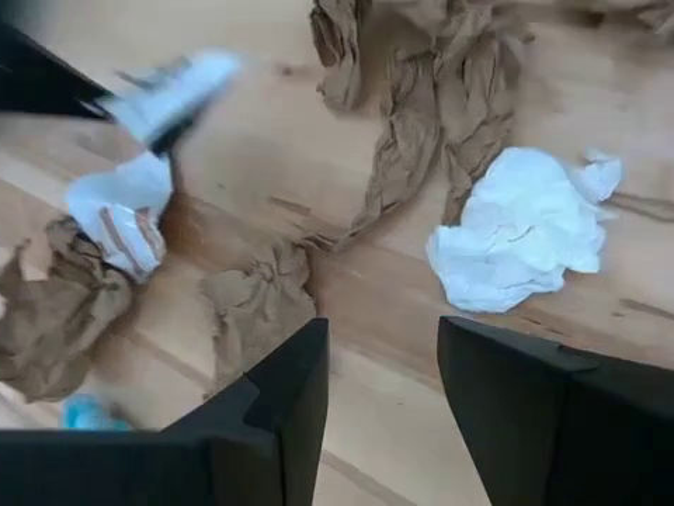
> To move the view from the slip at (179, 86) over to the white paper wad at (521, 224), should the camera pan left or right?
Right
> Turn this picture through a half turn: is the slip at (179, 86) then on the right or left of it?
Right
